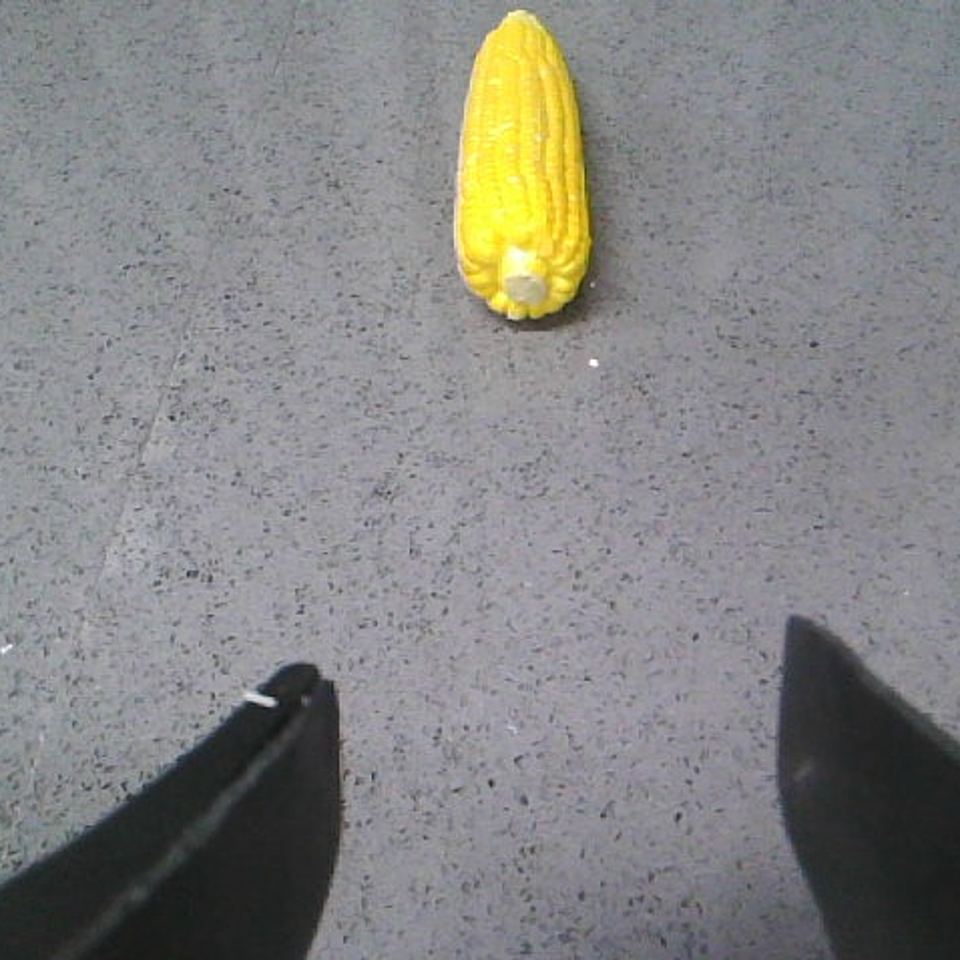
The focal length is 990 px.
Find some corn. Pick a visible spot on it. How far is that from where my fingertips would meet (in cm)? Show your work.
Where the fingertips would meet: pixel (571, 730), depth ≈ 11.7 cm
Corn: pixel (523, 242), depth ≈ 34.4 cm
Ahead = object depth − fingertip depth = 34.4 − 11.7 = 22.7 cm
Right of the fingertips ≈ -1.1 cm
Down from the fingertips ≈ -10.7 cm
Distance = √(ahead² + right² + down²) = √(22.7² + (-1.1)² + (-10.7)²) = 25.1 cm
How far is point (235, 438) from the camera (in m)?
0.344
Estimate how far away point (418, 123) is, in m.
0.452
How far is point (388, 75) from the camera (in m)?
0.475
